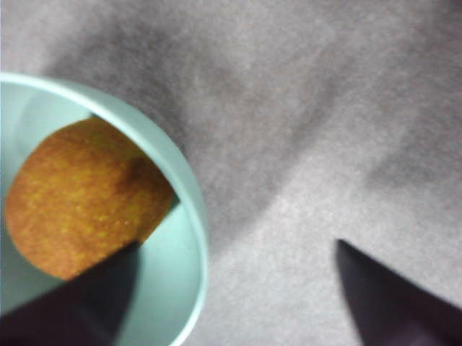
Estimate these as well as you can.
**Question:** I need the distance between the fingertips and the bowl located at 39,104.
(a) 10.1 centimeters (b) 22.4 centimeters (c) 15.1 centimeters (d) 33.3 centimeters
**Answer:** a

